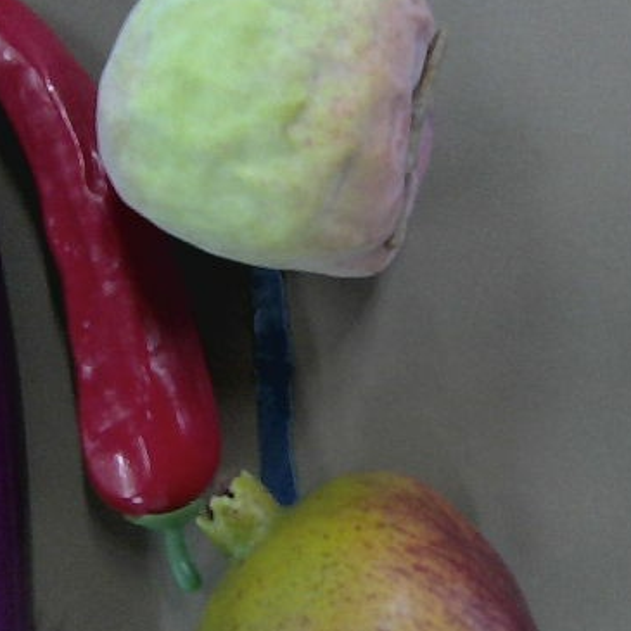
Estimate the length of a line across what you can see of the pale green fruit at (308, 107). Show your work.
Physical size ≈ 6.9 cm
Edges: (110, 58), (428, 137)
Size in the image = sqrt((428 - 110)^2 + (137 - 58)^2) = 328 px
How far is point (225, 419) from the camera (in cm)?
21.7
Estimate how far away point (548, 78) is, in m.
0.22
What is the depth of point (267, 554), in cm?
16.6
